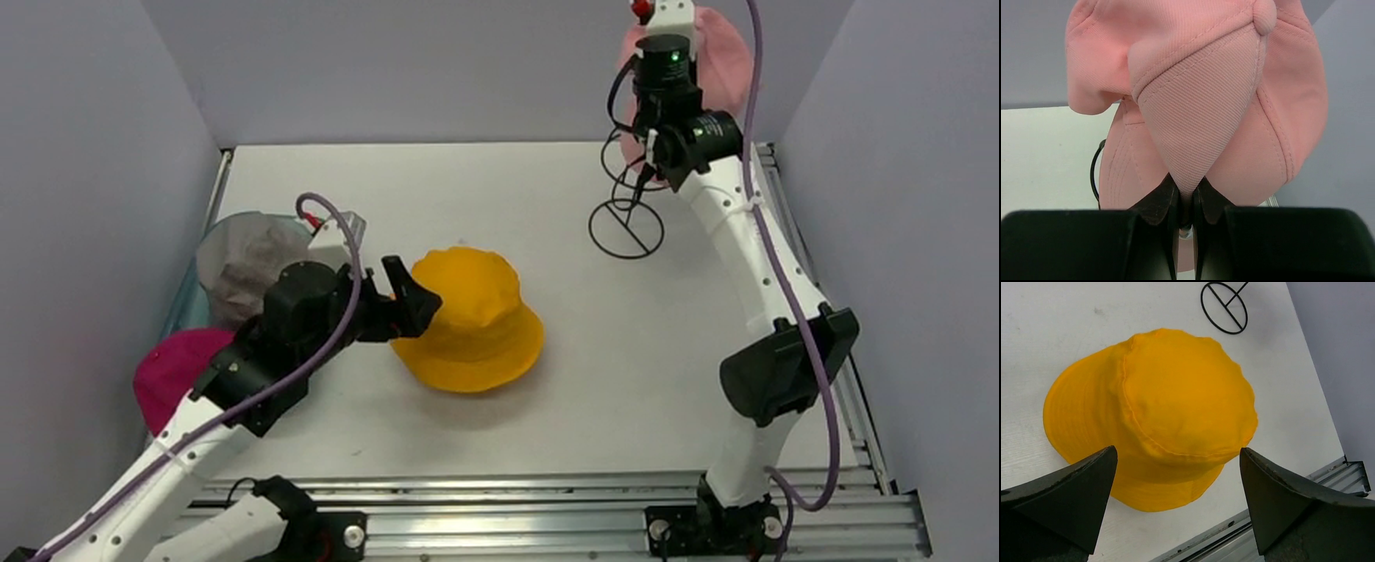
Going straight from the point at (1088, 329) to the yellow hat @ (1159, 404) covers 30 cm.
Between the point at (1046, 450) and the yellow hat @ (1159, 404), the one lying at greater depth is the point at (1046, 450).
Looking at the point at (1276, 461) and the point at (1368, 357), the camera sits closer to the point at (1276, 461).
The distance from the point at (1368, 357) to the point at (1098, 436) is 77 cm.
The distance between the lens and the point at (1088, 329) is 40 cm.
